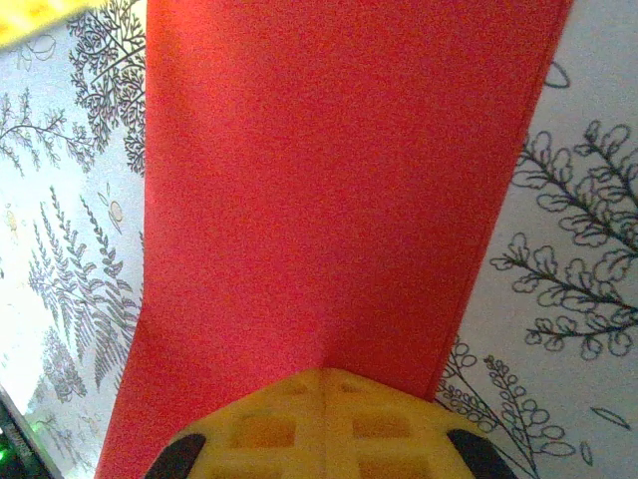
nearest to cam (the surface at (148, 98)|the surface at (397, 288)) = The surface at (397, 288).
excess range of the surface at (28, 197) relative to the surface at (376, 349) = 109 mm.
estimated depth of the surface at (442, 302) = 70 mm.
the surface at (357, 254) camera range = 77 mm.
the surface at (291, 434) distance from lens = 71 mm.
